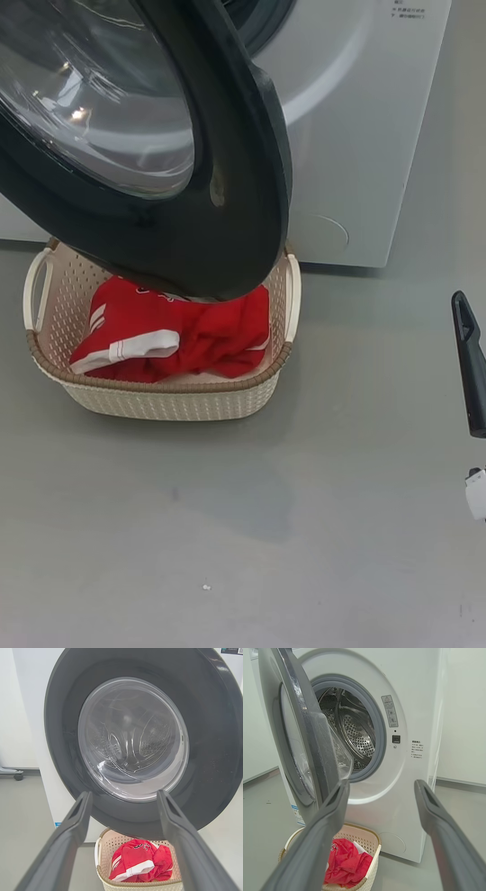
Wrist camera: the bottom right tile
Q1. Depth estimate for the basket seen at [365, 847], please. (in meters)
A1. 0.604 m

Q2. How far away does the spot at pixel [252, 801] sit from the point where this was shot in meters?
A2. 1.204 m

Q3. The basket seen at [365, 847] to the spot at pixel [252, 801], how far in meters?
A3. 0.997 m

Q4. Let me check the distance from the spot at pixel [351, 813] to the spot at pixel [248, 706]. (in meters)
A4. 1.085 m

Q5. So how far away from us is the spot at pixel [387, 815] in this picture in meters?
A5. 0.558 m

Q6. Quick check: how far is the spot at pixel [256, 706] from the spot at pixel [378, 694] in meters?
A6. 1.121 m

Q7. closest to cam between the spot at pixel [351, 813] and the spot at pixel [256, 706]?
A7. The spot at pixel [351, 813]

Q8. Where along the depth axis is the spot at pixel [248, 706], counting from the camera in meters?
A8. 1.178 m

